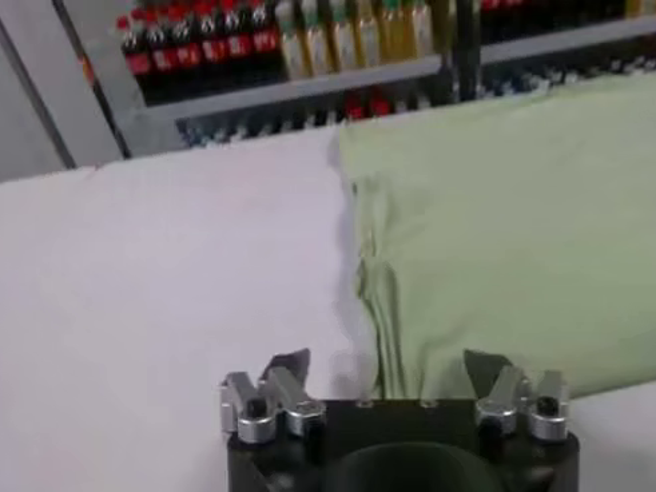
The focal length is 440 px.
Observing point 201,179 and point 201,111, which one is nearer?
point 201,179

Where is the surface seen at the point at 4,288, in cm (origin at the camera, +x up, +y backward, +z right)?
(-4.0, -43.7, -30.6)

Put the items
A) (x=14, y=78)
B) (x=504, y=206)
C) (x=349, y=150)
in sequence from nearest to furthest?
(x=504, y=206), (x=349, y=150), (x=14, y=78)

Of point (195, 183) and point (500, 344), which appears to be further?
point (195, 183)

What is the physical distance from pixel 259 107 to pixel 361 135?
1.05m

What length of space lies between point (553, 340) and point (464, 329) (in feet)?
0.18

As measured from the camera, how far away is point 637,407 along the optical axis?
9.00 inches

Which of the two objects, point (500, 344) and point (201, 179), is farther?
point (201, 179)

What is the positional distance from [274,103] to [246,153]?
3.259 ft

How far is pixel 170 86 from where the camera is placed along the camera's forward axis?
50.98 inches

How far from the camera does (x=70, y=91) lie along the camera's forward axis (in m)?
1.91

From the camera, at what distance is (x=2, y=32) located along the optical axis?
1.78 metres

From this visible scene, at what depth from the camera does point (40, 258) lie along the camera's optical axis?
470mm

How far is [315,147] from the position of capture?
55.9 cm

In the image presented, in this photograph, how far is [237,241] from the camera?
42.3cm

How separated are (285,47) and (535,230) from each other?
1.07 m

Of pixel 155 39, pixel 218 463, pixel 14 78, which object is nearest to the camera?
pixel 218 463

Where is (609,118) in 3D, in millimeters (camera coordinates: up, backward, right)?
(145, -470, 320)

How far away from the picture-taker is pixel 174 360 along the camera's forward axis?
1.045ft

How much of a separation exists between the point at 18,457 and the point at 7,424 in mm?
34

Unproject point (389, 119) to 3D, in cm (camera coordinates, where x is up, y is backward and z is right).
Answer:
(16.9, -58.3, 8.3)

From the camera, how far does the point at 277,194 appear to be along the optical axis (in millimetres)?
482

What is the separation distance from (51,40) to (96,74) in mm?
843
